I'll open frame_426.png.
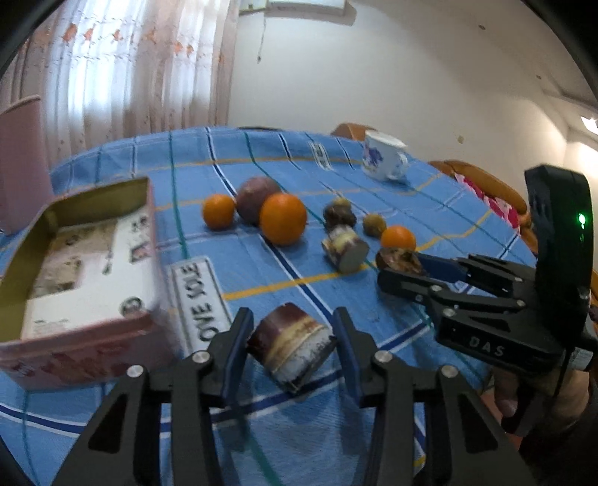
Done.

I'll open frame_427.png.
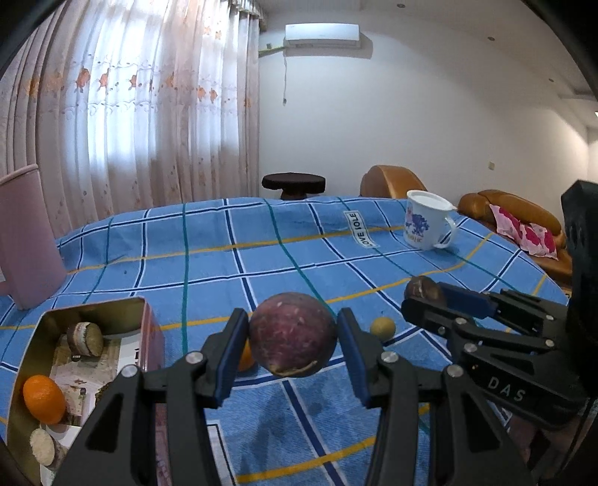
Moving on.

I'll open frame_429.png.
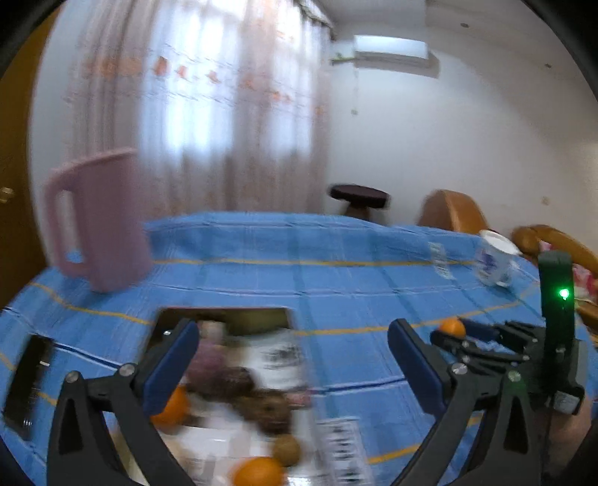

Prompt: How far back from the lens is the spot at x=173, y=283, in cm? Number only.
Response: 32.1

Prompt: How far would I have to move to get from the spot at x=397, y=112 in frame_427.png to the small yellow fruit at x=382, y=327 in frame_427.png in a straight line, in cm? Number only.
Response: 256.8

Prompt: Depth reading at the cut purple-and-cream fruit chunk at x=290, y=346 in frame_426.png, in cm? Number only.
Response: 8.8

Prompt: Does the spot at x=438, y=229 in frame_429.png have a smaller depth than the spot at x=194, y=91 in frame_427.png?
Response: yes

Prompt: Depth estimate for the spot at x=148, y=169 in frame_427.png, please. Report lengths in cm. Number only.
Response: 104.0

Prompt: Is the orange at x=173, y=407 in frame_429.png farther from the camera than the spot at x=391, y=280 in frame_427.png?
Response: no

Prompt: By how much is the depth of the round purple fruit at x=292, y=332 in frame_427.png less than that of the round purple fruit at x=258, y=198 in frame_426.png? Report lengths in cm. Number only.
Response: 10.5

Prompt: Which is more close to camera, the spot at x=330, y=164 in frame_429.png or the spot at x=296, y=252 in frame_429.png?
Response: spot at x=296, y=252 in frame_429.png

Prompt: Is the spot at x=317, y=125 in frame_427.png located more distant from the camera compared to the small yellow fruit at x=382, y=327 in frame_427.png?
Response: yes

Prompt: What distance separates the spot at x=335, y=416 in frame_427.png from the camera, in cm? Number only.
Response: 13.7

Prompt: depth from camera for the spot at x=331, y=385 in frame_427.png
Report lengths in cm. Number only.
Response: 16.2

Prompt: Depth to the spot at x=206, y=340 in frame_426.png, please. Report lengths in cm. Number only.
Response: 12.5

